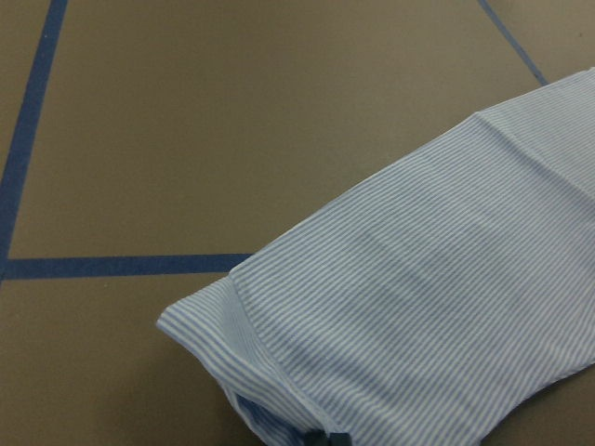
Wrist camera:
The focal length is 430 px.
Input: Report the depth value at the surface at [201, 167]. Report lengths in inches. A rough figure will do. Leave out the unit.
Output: 10
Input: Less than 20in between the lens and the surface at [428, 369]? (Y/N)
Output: Y
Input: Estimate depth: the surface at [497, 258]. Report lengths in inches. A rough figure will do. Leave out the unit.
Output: 10
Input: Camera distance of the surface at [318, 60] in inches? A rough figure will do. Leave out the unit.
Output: 13
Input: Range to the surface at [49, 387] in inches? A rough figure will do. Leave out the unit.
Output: 6
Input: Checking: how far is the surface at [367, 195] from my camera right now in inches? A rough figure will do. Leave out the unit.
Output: 10
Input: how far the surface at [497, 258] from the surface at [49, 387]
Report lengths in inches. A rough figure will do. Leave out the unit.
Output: 9
